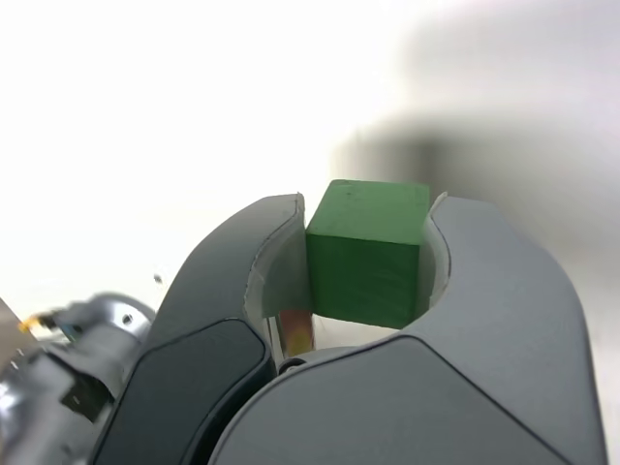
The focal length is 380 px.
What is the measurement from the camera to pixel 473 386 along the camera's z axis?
0.183 feet

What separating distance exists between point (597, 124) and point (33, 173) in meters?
0.426

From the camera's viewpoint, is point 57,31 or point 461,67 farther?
point 57,31

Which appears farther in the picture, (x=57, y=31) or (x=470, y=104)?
(x=57, y=31)

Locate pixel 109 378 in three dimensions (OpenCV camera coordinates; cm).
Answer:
(-18.7, 13.8, 35.5)

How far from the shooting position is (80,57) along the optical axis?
0.262m

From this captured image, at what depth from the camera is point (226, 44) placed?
238 mm

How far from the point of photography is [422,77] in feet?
0.737

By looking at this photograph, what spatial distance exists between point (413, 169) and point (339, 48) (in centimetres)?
9.1

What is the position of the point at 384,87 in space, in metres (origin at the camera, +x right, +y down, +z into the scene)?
(0.048, -0.090, 0.232)

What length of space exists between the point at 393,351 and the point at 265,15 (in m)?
0.224

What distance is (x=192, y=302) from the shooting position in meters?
0.081

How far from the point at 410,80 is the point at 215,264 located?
18.9 centimetres

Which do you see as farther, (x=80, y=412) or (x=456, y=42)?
(x=80, y=412)

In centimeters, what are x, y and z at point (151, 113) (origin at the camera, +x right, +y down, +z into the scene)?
(-11.4, -8.7, 27.5)

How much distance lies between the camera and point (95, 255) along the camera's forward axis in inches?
14.66

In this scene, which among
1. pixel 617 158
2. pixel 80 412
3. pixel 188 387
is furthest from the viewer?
pixel 80 412

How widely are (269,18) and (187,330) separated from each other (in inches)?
8.28

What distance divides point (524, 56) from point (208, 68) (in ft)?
0.624

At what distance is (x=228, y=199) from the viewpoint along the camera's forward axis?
302 millimetres

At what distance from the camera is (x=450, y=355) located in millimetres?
60

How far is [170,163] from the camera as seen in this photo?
0.295 meters

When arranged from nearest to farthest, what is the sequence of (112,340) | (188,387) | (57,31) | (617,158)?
(188,387) → (617,158) → (57,31) → (112,340)
